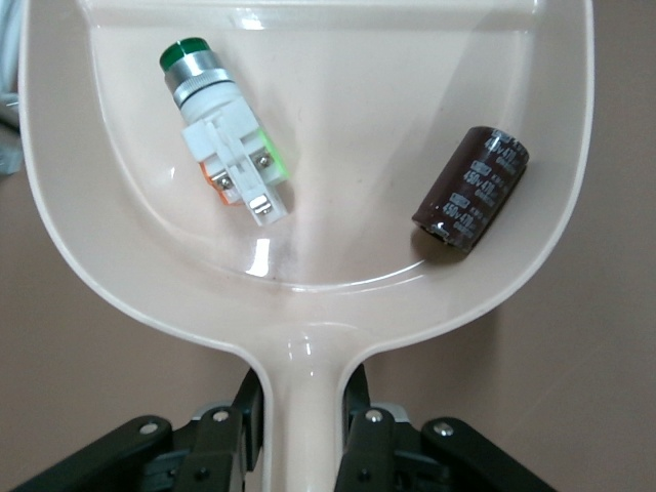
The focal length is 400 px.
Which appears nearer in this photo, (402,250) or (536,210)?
(536,210)

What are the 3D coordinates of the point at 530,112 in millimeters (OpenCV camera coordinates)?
(96, -67, 191)

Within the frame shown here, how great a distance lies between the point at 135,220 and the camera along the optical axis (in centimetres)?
19.1

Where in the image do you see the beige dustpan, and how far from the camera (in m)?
[358, 114], 0.199 m

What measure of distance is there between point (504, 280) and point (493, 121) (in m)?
0.09

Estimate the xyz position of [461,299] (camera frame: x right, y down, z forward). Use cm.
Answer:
(5.2, 2.0, 15.8)

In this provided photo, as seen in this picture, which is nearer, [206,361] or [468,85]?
[468,85]

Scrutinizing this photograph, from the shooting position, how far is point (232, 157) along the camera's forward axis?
0.19 meters

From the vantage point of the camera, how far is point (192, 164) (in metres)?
0.20

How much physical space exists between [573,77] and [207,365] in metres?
0.31

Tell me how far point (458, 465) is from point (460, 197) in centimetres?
12.5

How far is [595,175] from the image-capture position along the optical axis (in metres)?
0.33

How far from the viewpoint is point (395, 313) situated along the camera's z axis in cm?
16.9

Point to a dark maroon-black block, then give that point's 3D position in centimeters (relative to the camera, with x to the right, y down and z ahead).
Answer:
(472, 188), at (6.7, -3.0, 18.9)

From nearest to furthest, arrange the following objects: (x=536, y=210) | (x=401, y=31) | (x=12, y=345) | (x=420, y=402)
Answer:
1. (x=536, y=210)
2. (x=401, y=31)
3. (x=420, y=402)
4. (x=12, y=345)

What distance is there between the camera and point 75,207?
0.16 meters

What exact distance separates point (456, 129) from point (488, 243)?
60 millimetres

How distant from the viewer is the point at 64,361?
1.094 ft

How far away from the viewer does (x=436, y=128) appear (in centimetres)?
19.9
